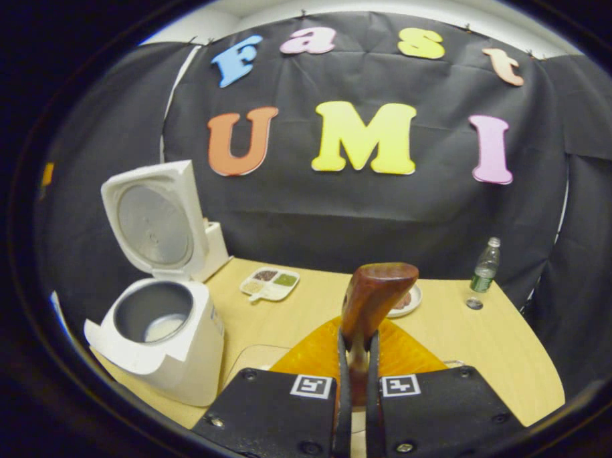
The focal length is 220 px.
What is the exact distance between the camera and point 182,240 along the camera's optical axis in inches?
13.94

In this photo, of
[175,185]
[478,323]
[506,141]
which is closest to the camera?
[175,185]

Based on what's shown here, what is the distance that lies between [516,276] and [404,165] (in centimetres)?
75.7

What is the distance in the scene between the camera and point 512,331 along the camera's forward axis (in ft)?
0.895

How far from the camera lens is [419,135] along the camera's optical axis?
593 mm

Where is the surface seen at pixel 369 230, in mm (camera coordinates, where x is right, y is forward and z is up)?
(216, 706, -6)

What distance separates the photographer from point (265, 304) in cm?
54.8

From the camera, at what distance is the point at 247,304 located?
21.58 inches

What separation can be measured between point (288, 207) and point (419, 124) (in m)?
0.579

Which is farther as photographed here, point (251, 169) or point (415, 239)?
point (251, 169)

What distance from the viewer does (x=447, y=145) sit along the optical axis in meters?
0.565

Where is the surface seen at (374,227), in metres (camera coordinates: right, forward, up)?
(0.232, 0.698, 0.004)

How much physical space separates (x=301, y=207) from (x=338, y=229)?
159 mm

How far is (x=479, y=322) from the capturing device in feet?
1.156

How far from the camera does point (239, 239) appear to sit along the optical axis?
85.6cm

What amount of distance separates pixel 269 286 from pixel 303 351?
1.790ft
